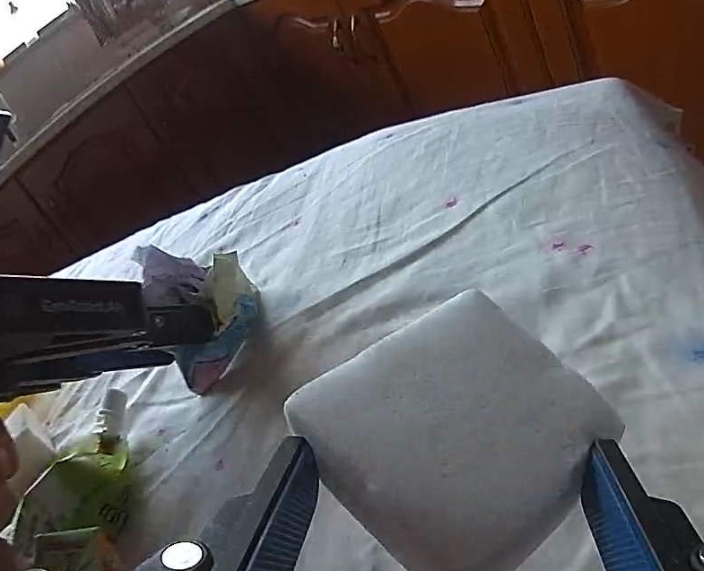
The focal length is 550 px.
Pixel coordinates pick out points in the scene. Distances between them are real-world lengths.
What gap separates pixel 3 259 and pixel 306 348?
3.839 feet

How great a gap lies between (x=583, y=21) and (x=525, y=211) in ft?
1.68

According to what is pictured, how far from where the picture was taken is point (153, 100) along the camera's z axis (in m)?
1.21

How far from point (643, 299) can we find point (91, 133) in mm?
1251

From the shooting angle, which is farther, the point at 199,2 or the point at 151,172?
the point at 199,2

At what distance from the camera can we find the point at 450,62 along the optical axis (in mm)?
864

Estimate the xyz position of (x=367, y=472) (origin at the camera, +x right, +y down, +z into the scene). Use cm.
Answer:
(0.3, 4.1, 11.8)

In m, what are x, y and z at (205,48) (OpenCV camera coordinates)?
(-0.367, -0.564, 1.233)

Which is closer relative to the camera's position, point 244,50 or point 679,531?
point 679,531

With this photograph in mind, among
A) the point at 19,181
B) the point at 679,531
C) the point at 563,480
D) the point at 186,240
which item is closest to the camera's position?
the point at 679,531

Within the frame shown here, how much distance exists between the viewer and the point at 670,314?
0.18m

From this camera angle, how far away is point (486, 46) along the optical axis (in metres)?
0.78

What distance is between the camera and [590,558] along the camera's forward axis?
0.14 m

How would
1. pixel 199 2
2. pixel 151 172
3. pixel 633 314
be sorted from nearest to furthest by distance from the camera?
pixel 633 314
pixel 151 172
pixel 199 2

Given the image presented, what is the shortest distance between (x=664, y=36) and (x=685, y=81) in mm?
62

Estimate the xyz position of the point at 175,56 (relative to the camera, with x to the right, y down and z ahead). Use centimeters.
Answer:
(-43.4, -53.9, 120.6)

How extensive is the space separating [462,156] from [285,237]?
121 millimetres

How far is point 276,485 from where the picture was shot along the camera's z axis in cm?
10.1

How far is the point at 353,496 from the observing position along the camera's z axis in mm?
118

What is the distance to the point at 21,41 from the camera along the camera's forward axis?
1.42 m

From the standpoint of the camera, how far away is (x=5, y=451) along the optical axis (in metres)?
0.14

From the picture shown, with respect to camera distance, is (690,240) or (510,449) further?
(690,240)

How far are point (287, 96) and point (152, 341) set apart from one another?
4.019 ft
